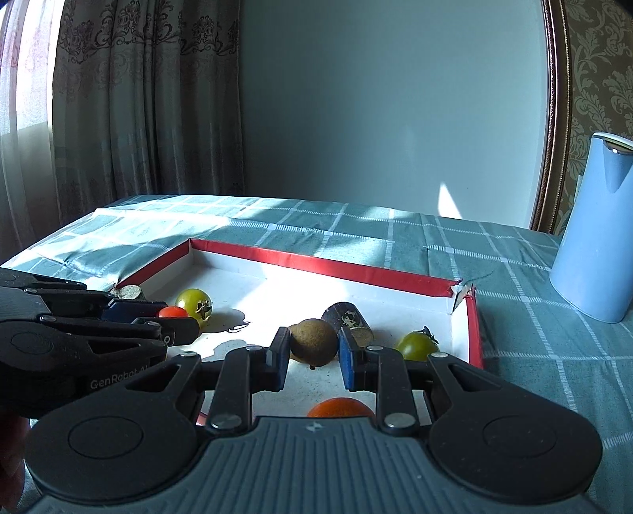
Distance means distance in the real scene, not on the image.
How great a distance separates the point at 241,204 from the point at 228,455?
57.0cm

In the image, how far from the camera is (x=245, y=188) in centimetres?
135.6

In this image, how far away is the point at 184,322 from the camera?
6.78 inches

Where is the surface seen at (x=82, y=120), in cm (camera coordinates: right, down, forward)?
(-76.1, -47.1, 66.8)

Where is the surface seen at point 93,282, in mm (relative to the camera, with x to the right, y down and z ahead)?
(-285, 25, 307)

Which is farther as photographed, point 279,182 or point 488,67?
point 279,182

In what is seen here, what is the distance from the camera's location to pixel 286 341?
12.6 cm

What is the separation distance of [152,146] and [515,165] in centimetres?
124.5

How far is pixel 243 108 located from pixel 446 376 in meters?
1.373

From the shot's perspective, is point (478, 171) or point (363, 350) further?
point (478, 171)

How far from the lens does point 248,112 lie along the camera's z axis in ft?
3.865

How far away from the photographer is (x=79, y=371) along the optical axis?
0.072 m

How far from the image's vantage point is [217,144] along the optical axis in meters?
1.186

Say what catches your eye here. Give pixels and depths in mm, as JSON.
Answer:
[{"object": "red tray", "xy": [316, 266], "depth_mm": 300}, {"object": "brown fruit", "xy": [314, 342], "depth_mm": 133}]

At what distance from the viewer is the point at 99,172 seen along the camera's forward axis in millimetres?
775

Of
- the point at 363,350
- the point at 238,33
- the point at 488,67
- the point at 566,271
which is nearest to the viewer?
the point at 363,350

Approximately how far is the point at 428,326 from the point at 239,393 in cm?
22.3

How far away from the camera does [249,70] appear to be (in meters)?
1.091
